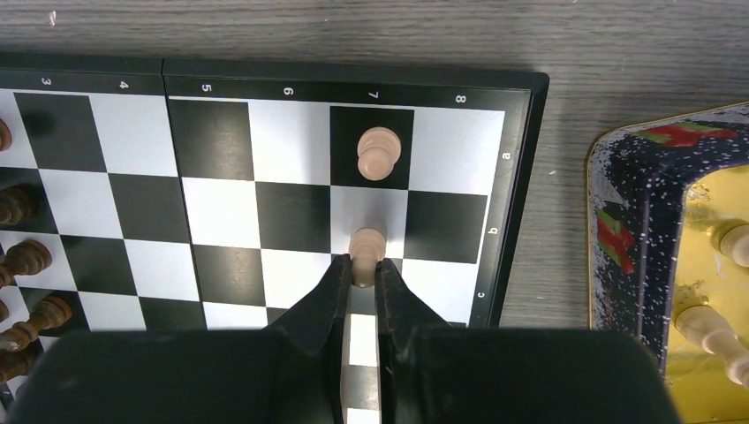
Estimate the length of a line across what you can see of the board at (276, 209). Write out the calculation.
Physical span ≈ 20.8 cm
Edge pixels: (42, 202), (519, 218)
Apparent span = √((519 − 42)² + (218 − 202)²) = 477 px
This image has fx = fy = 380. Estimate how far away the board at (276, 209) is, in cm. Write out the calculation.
Distance from the camera = focal length × physical span / apparent span = 380 × 20.8 / 477 = 16.6 cm
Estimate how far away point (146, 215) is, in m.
0.168
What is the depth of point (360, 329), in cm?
18.3
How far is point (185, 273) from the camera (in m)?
0.178
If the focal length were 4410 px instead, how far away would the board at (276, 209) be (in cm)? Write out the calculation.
Distance from the camera = focal length × physical span / apparent span = 4410 × 20.8 / 477 = 192.3 cm
